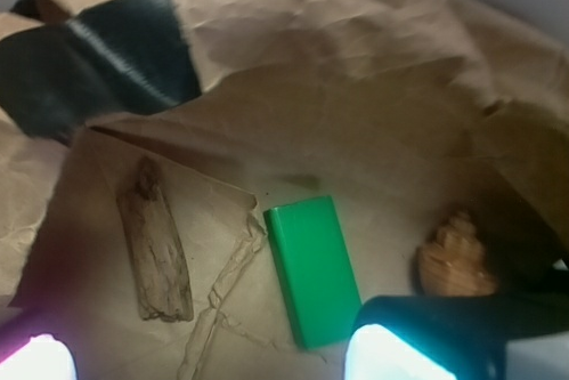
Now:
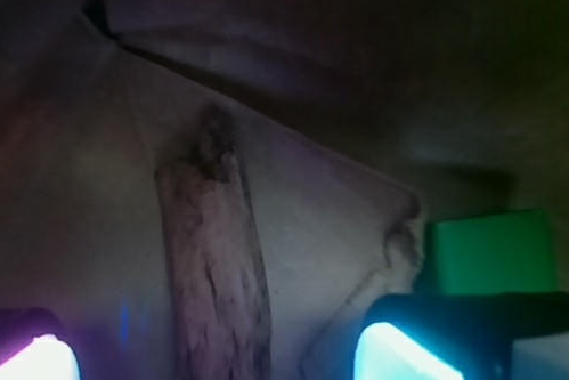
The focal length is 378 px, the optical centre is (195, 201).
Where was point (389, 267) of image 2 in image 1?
[251, 237]
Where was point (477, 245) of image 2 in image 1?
[293, 218]
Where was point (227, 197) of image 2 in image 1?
[156, 209]
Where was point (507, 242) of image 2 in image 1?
[310, 214]
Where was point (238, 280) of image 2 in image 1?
[167, 250]
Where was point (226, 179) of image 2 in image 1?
[155, 199]
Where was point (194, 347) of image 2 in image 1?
[147, 287]
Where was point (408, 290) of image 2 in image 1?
[263, 248]
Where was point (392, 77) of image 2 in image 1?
[239, 133]
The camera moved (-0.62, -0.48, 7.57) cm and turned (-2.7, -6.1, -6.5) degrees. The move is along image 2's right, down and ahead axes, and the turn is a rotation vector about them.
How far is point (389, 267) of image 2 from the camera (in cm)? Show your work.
Match in image 1: (251, 237)
Lens distortion: small
With the camera's turn undone = (251, 237) rotated by (2.7, 6.1, 6.5) degrees = (289, 228)
Disparity in x = 289 - 389 = -100 px
Pixels from centre = 289 - 195 = 94 px
Depth = (focal length * move right - pixels from centre * move ahead) / disparity = (378 * (-0.62) - 94 * 7.57) / (-100) = (-234.36 - 711.58) / (-100) = -945.94 / (-100) = 9.5 cm
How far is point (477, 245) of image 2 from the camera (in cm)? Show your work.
Match in image 1: (293, 218)
Lens distortion: too large to triangulate
Estimated depth ≈ 8.4 cm
